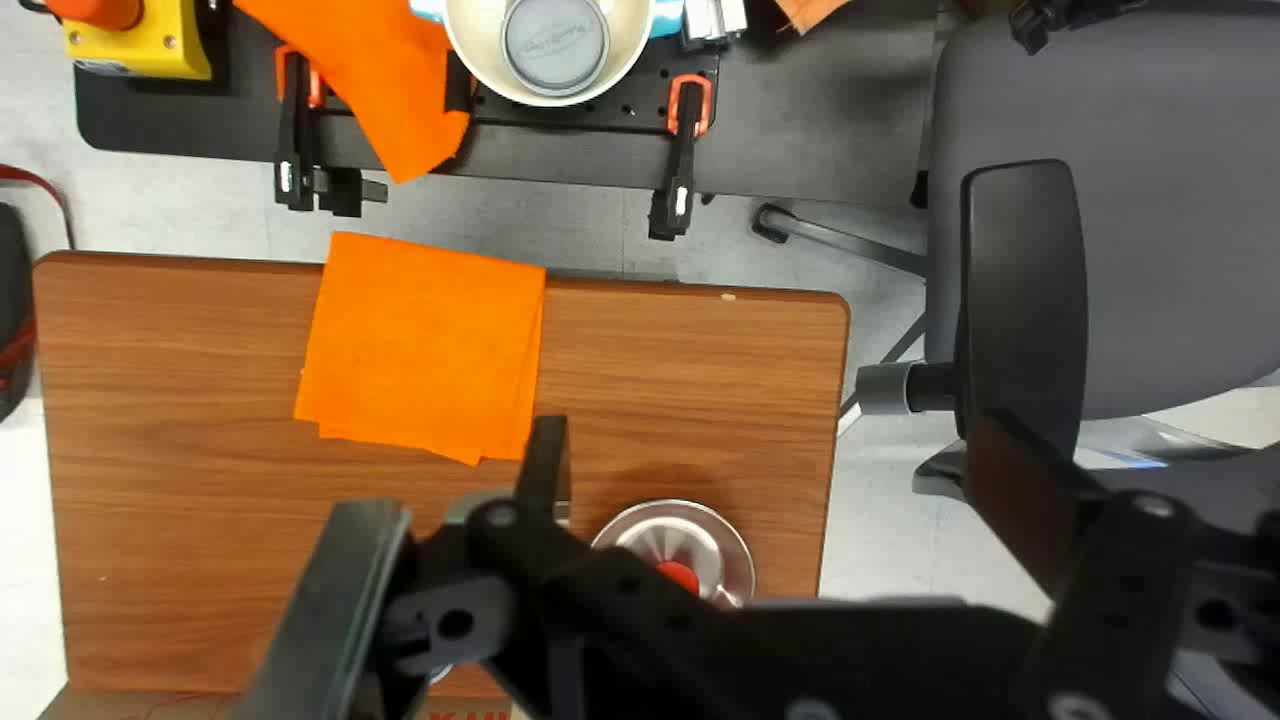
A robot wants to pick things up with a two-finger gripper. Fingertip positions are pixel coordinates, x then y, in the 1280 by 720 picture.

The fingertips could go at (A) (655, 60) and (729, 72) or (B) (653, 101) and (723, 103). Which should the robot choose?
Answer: B

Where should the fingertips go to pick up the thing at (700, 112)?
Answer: [[653, 153], [705, 157]]

